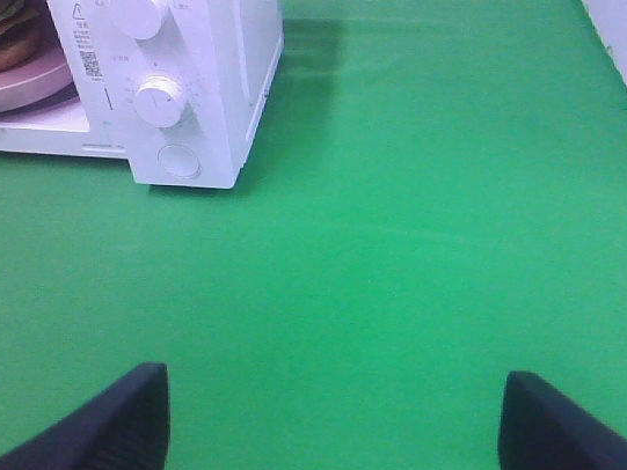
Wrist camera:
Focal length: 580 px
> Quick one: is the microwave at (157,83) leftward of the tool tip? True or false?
true
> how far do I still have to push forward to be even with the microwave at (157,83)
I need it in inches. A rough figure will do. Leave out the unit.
14
